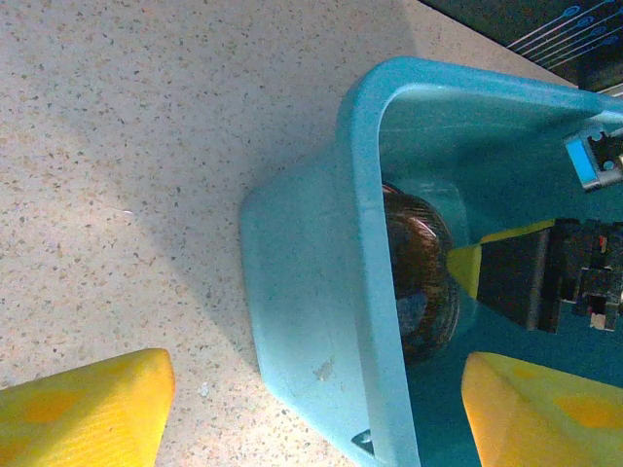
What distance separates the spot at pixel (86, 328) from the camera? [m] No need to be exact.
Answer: 0.25 m
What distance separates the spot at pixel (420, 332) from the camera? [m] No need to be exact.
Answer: 0.33 m
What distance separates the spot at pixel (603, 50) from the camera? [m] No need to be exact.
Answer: 0.56 m
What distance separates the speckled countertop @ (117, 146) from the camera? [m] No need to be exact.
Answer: 0.27 m
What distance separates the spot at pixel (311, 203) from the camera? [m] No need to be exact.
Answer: 0.20 m
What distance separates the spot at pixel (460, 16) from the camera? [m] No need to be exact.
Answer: 0.49 m
